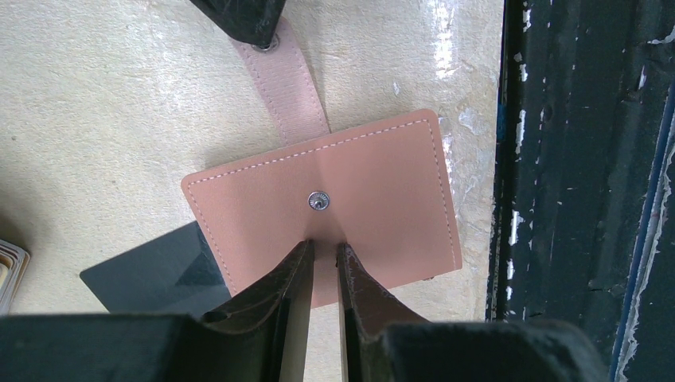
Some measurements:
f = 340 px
How far does the camera sit from pixel [121, 286], in centimetres? Answer: 17.0
Pixel [267, 164] to pixel [121, 286], how far, in centimetres? Answer: 10.6
Tell me how far into the scene pixel [17, 72] sits, measured from the camera. Use centimetres. Answer: 13.5
Find out if pixel [267, 164] is farther than 21 centimetres from the camera
Return a boolean. Answer: false
Please give distance of pixel [212, 31] from pixel [203, 111]. Use centimetres. Answer: 3.1
